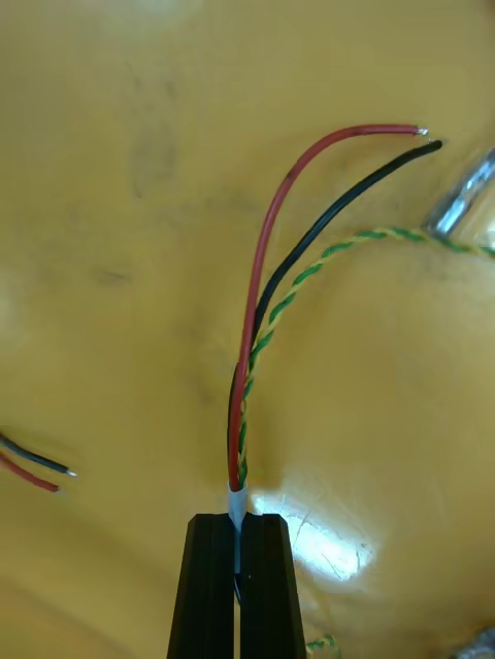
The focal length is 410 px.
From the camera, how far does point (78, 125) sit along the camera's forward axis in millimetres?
86

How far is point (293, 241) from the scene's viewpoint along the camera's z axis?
91 millimetres

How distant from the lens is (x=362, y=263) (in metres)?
0.091

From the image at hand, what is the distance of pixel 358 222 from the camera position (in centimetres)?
8.9

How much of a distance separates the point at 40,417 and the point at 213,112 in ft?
0.290

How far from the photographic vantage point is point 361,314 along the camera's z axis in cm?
9.5

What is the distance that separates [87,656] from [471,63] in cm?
19.6

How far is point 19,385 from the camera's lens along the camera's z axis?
10.7 centimetres

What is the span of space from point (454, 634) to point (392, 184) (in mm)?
135

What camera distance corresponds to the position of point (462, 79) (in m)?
0.079

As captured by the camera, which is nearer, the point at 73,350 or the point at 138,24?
the point at 138,24

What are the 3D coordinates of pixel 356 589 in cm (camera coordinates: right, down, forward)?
(3.5, 7.8, 12.1)

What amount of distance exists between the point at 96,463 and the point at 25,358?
35 mm

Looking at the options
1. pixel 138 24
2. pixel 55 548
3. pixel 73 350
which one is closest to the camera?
pixel 138 24

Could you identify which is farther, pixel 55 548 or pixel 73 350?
pixel 55 548

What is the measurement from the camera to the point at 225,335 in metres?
0.099

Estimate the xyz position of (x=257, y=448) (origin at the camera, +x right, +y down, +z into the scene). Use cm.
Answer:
(0.5, 3.2, 10.8)

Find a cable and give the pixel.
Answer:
(244,412)
